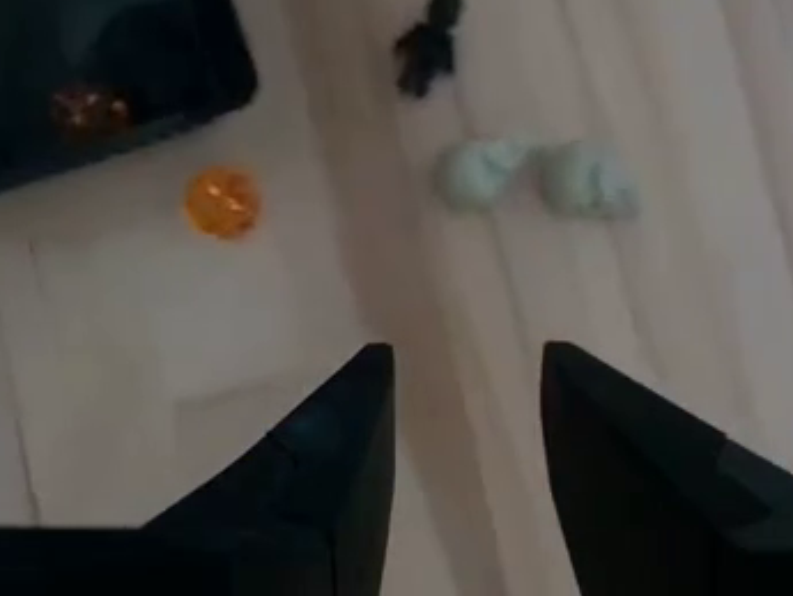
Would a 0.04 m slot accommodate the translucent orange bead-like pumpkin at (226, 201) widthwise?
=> Yes
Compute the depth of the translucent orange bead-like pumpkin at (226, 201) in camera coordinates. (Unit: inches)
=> Roughly 9.2 in
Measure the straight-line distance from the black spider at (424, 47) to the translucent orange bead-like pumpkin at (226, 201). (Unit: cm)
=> Roughly 8.0 cm
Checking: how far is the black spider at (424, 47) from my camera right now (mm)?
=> Roughly 242 mm
